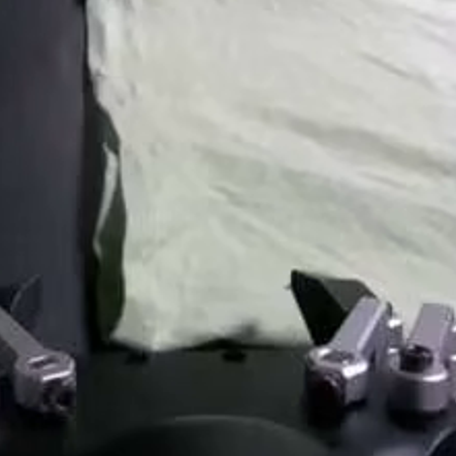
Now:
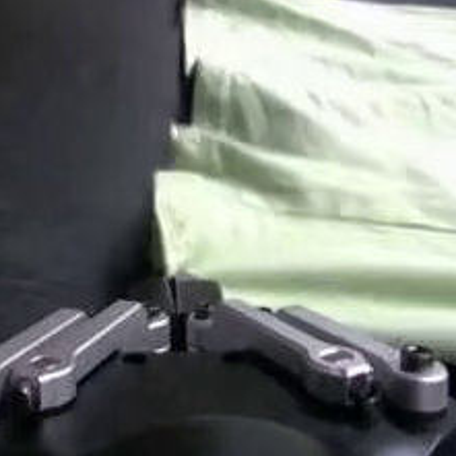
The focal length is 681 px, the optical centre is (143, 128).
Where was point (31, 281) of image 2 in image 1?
out of view
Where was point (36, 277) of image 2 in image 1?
out of view
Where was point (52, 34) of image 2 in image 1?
out of view
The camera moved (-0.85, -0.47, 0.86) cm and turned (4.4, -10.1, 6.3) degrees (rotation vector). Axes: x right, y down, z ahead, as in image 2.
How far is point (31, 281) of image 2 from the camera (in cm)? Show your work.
Match in image 1: out of view, so can't triangulate
Depth by eye ≈ 23.8 cm
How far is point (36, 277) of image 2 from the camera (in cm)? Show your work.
Match in image 1: out of view, so can't triangulate
Depth by eye ≈ 24.0 cm
